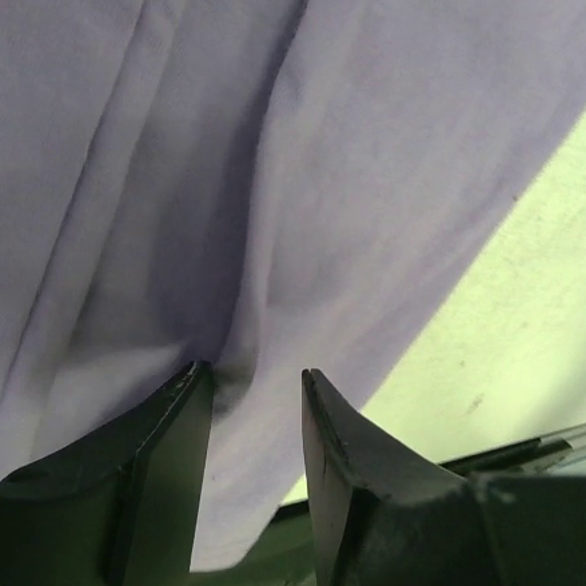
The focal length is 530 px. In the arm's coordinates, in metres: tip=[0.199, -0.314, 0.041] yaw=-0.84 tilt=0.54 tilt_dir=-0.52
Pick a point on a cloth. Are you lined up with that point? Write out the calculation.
Cloth: at (112, 187)
Where the gripper would land: (239, 355)
Error right in the image ~ -0.024 m
Error up in the image ~ 0.057 m
Image right, in the arm's axes = (cos(yaw), sin(yaw)) = (cos(-0.84), sin(-0.84)) = (0.667, -0.745)
Image up, in the arm's axes = (-sin(yaw), cos(yaw)) = (0.745, 0.667)
Move = error right * image right + error up * image up = -0.024 * (0.667, -0.745) + 0.057 * (0.745, 0.667) = (0.026, 0.056) m
New position = tip + move = (0.199, -0.314) + (0.026, 0.056) = (0.225, -0.258) m
Length of the move = sqrt(0.026**2 + 0.056**2) = 0.062 m
Lined up (within 0.02 m)? 0.062 >= 0.02, so no
